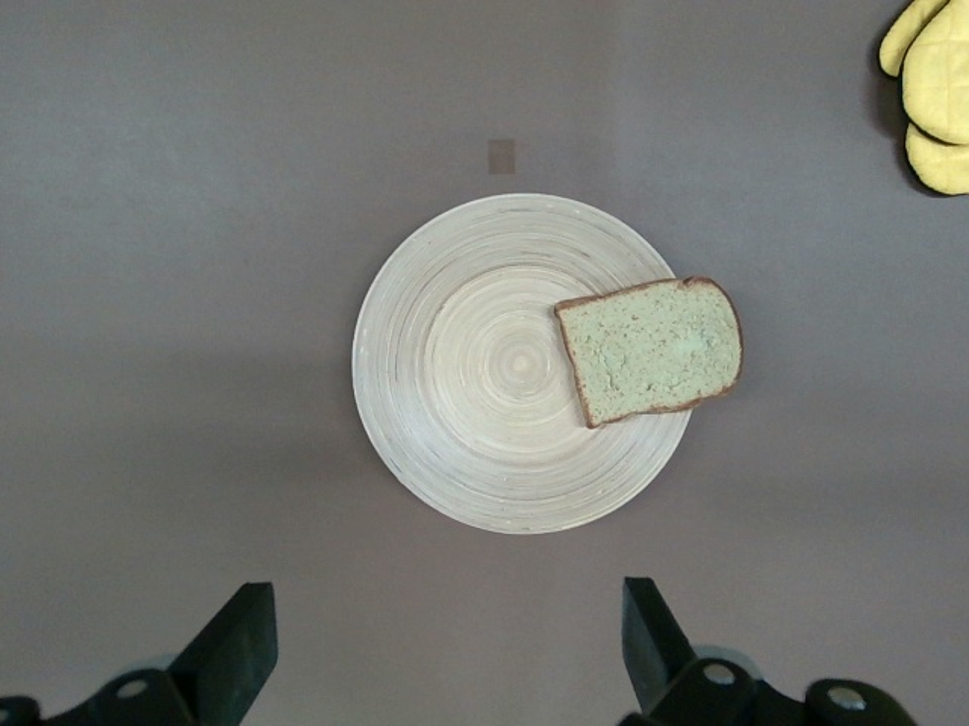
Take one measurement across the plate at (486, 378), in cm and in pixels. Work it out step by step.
Physical size ~ 29.9 cm
Edge pixels: (492, 196), (542, 533)
Size in pixels = sqrt((542 - 492)**2 + (533 - 196)**2) = 341 px
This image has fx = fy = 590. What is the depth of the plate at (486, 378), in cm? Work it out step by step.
Depth = focal length * physical size / size in pixels = 590 * 29.9 / 341 = 51.7 cm
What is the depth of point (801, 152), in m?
0.513
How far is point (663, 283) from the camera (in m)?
0.478
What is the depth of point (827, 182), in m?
0.516
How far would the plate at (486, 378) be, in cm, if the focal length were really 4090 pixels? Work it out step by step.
Depth = focal length * physical size / size in pixels = 4090 * 29.9 / 341 = 358.6 cm
